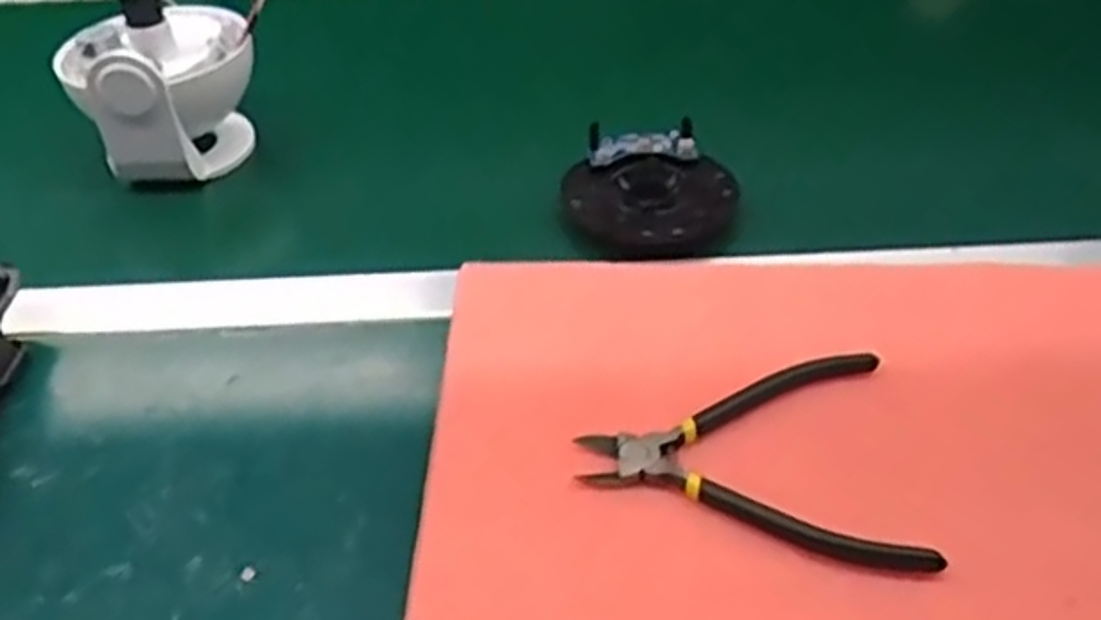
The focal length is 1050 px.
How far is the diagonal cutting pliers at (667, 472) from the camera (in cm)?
46.2
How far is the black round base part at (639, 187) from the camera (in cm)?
62.7
